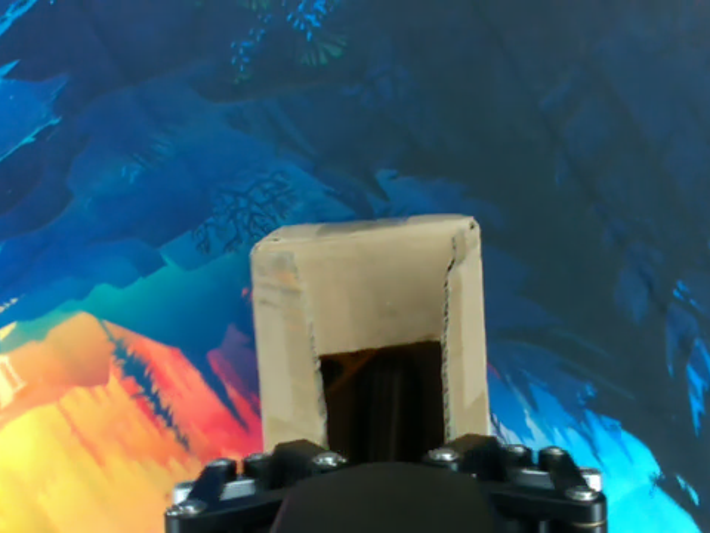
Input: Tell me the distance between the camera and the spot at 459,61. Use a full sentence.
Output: The spot at 459,61 is at a depth of 44.8 cm.
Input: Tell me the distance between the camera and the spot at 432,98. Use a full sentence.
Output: The spot at 432,98 is at a depth of 45.1 cm.
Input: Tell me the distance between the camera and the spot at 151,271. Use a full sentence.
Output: The spot at 151,271 is at a depth of 46.8 cm.
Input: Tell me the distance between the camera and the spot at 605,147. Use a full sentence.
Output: The spot at 605,147 is at a depth of 44.8 cm.
